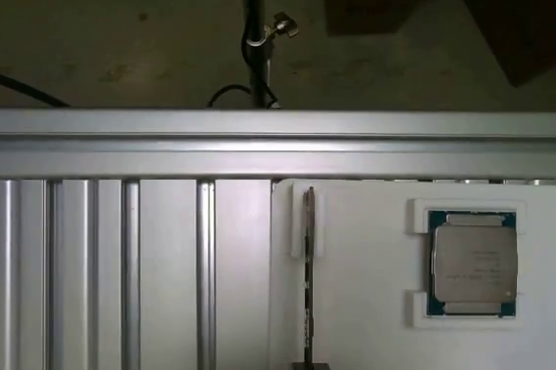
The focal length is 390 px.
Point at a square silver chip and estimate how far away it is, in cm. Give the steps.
Pixel: (474, 258)
Edges: (432, 263), (517, 263)
Size in pixels = 517 - 432 = 85 px
Actual size ~ 4.2 cm
Depth = focal length * actual size / size in pixels = 390 * 4.2 / 85 = 19.3 cm
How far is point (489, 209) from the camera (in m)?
0.191
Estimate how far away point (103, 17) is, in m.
1.062
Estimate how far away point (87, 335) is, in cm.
20.1
